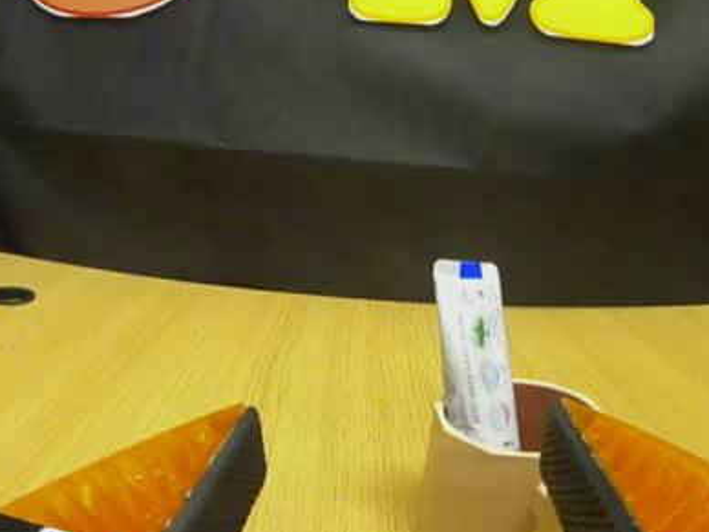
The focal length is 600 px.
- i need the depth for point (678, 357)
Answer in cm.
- about 49.8 centimeters
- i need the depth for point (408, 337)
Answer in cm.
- about 55.2 centimeters
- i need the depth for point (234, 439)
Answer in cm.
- about 13.4 centimeters
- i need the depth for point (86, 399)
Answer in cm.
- about 35.2 centimeters
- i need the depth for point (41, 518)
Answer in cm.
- about 9.1 centimeters
